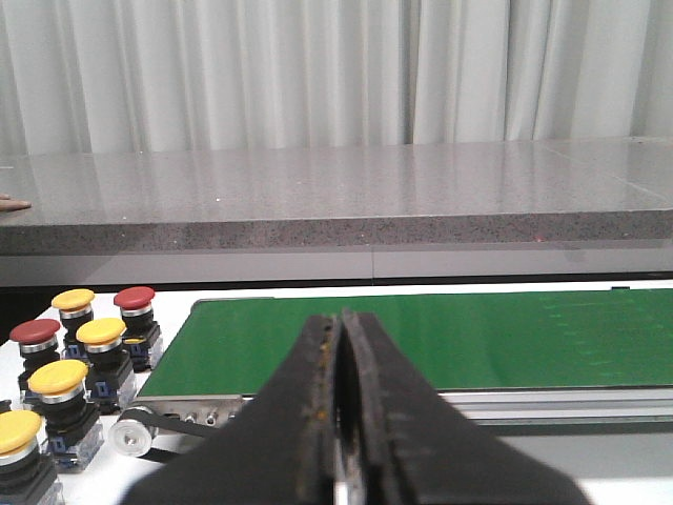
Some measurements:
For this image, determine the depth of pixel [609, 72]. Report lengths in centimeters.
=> 120
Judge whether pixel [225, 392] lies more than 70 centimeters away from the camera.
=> no
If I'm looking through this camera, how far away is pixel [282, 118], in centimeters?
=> 123
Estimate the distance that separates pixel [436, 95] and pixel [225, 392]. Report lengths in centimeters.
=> 102
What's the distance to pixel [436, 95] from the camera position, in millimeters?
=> 1222
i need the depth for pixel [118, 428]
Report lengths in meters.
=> 0.33
